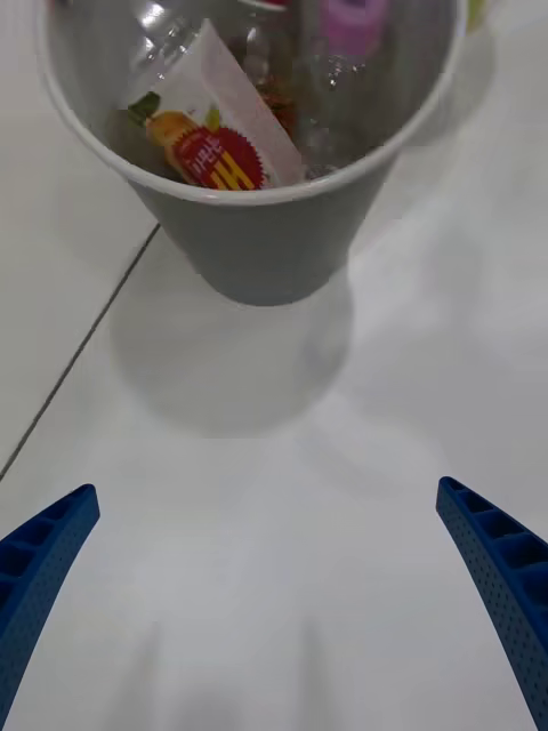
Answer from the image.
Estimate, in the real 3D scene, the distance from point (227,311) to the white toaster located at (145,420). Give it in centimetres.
not in the image

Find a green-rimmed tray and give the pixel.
can't see any green-rimmed tray

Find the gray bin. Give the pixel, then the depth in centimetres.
(268,246), 25.7 centimeters

